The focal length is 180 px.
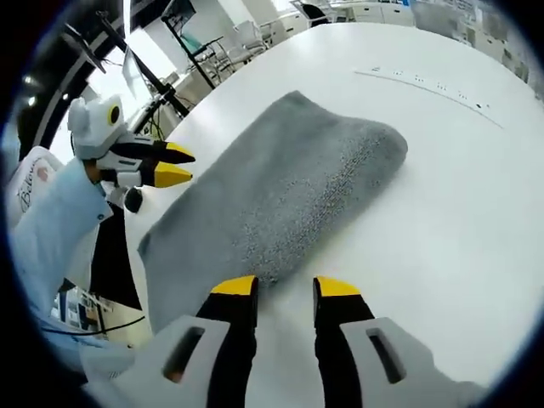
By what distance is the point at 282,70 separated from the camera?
35.1cm

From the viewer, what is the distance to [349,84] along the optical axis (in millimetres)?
228

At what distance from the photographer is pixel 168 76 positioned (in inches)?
75.66

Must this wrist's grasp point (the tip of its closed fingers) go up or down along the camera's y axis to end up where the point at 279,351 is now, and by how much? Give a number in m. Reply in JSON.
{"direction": "down", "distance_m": 0.074}

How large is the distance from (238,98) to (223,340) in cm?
42.8

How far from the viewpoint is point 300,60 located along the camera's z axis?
34.6 cm

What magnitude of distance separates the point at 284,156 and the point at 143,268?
315 millimetres

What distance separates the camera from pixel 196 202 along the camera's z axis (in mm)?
208

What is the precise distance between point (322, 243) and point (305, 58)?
0.441 meters

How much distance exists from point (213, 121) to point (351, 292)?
389mm

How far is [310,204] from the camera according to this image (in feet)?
0.444

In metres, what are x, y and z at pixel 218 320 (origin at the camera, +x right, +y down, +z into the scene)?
(-0.026, 0.053, 0.061)

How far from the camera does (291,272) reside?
141 millimetres

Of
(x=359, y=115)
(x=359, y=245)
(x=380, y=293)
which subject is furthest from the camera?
(x=359, y=115)

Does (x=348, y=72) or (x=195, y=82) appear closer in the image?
(x=348, y=72)

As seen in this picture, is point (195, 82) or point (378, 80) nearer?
point (378, 80)

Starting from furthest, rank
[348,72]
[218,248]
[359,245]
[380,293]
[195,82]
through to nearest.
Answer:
[195,82] → [348,72] → [218,248] → [359,245] → [380,293]

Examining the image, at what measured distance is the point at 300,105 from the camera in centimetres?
20.3

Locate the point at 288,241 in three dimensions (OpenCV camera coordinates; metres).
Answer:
(0.007, 0.033, 0.132)

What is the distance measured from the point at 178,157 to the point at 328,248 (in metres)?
0.218

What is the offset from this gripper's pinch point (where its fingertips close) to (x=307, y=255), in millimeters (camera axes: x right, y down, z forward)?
(12, -8, 15)

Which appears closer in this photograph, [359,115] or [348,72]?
[359,115]

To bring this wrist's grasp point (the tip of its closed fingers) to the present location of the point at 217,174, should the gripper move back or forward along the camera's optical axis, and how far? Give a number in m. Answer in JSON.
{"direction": "forward", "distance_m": 0.085}

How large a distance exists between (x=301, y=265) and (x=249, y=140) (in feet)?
0.510

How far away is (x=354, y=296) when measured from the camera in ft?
0.251

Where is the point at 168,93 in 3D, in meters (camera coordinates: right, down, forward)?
(-0.459, -0.436, 0.540)

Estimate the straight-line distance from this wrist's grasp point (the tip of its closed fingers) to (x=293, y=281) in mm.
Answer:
17
